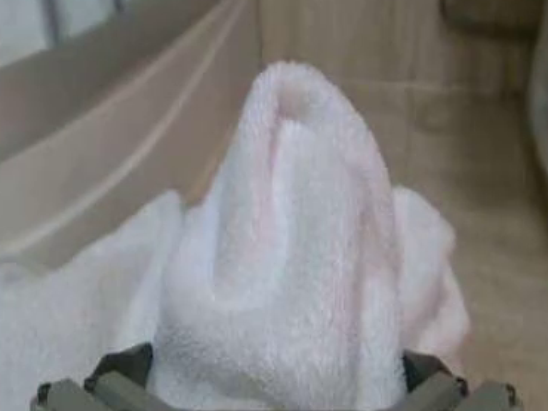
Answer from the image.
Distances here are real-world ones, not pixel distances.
[INFO] point-to-point distance the point at x=24, y=206–the point at x=154, y=178: 0.167 meters.
[INFO] viewer distance to the point at x=347, y=2: 0.770 meters.
[INFO] distance from camera to the point at x=119, y=110: 0.488 meters.
[INFO] the point at x=477, y=8 depth (from camera): 0.731 meters.
[INFO] more distant: the point at x=24, y=206 or the point at x=372, y=55: The point at x=372, y=55.
